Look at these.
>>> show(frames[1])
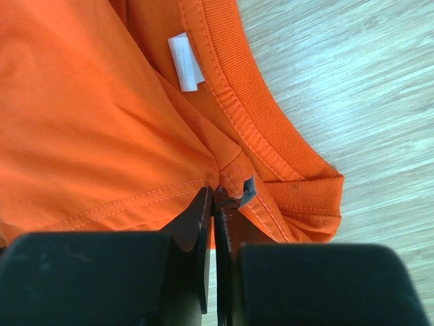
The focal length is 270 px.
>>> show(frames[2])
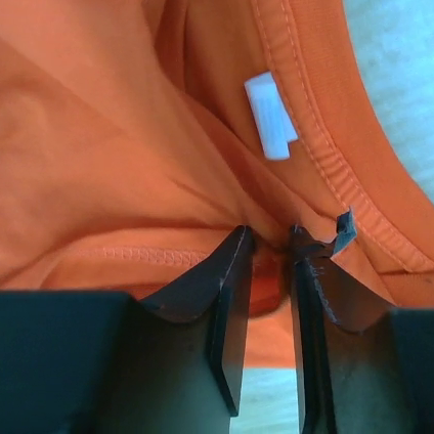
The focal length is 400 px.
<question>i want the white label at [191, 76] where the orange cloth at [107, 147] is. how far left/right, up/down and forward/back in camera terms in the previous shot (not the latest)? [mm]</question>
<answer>Left: 50 millimetres, down: 36 millimetres, forward: 16 millimetres</answer>
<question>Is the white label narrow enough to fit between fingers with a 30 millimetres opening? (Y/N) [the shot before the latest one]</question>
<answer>Y</answer>
